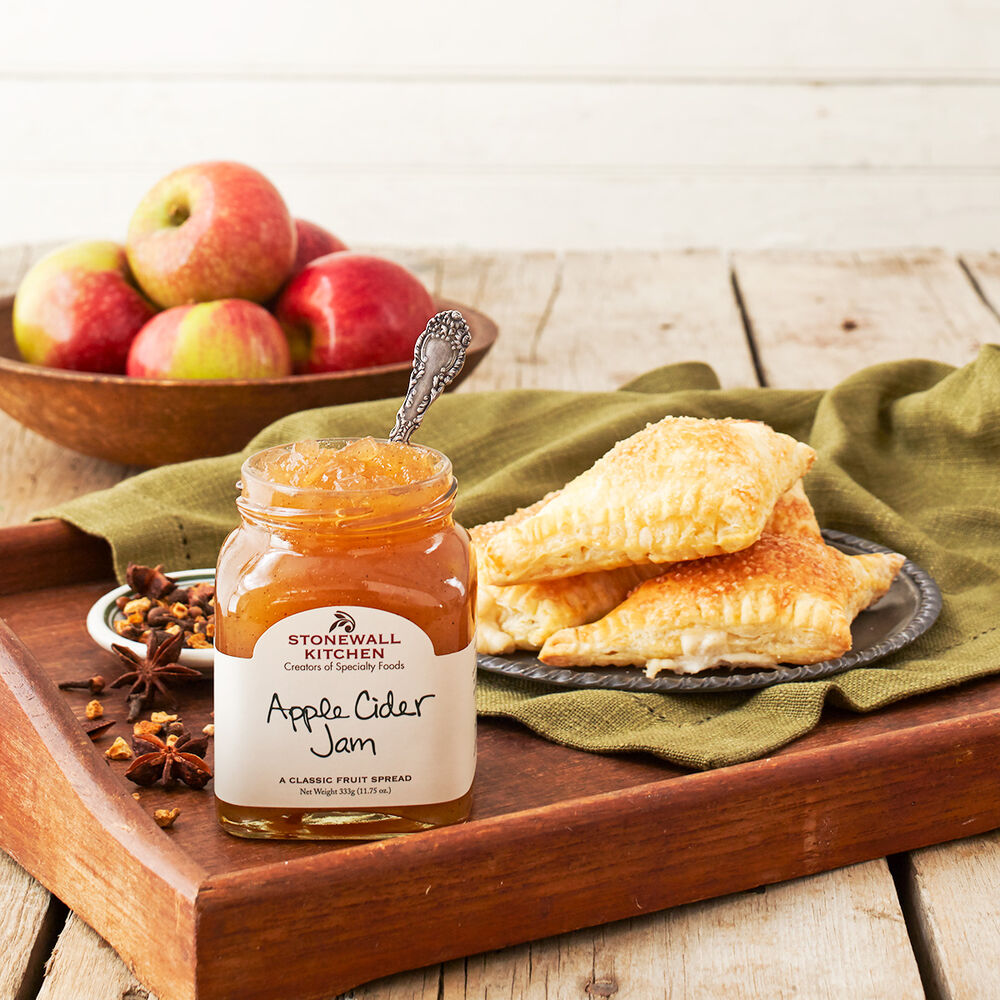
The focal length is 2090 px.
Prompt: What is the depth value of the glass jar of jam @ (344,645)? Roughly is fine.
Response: 57 cm

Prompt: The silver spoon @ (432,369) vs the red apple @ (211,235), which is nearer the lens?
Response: the silver spoon

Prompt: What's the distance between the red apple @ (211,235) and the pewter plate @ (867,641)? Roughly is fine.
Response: 38 cm

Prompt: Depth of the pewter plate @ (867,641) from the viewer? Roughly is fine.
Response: 69 cm

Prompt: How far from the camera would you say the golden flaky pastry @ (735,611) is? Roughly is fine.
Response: 66 cm

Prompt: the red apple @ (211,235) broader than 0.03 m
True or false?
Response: true

